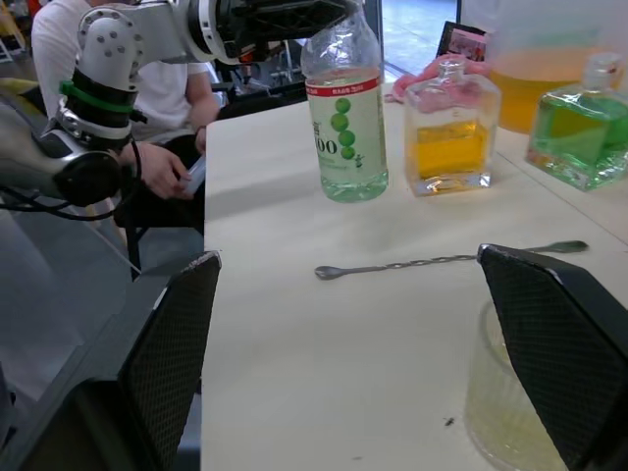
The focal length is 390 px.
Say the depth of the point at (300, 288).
Roughly 14.1 inches

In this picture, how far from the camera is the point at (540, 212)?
Roughly 15.8 inches

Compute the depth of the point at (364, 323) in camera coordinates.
Roughly 12.5 inches

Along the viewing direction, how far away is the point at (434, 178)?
Roughly 17.3 inches

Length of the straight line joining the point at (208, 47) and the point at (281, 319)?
Roughly 10.4 inches

